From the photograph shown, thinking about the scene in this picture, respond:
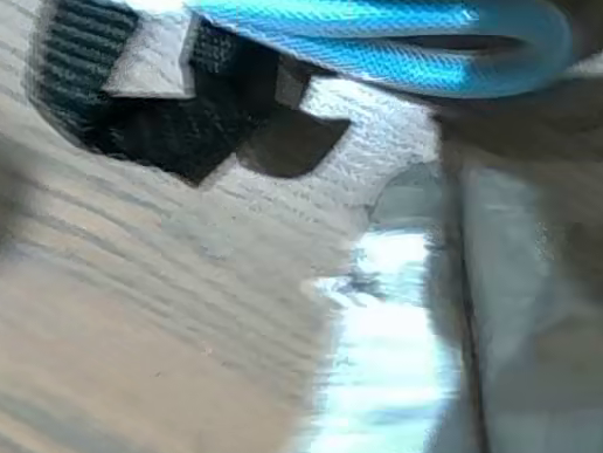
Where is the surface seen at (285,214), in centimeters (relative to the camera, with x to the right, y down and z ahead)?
(-0.5, -0.4, 25.4)

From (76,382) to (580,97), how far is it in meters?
0.202

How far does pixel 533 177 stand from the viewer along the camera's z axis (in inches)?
9.32

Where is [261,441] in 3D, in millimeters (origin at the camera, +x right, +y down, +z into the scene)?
(-14, 78, 275)

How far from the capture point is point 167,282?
26.8 cm

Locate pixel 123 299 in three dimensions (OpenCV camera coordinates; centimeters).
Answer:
(-6.1, 2.6, 27.2)

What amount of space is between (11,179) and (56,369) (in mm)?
70

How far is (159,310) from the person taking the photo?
271 millimetres

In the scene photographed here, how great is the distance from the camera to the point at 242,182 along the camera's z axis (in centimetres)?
25.5

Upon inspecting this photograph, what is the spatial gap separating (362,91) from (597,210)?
0.278 ft

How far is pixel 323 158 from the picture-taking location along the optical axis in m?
0.248

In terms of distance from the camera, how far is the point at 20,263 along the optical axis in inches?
10.88

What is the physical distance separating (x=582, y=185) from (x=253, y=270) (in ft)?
0.371

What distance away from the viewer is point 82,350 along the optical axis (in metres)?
0.280

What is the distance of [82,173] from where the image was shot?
0.869 feet

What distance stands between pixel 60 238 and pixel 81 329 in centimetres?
3.4

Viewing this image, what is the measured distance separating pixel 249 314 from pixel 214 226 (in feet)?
0.107

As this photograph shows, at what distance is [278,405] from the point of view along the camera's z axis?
271mm
